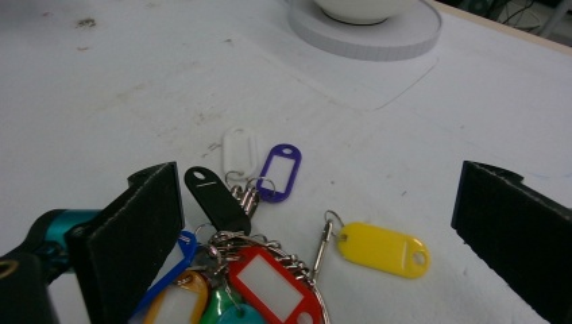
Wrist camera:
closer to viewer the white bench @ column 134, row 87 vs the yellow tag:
The yellow tag.
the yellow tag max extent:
1.9 inches.
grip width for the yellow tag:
0.9 inches.
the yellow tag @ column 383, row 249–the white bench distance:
8.8 inches.
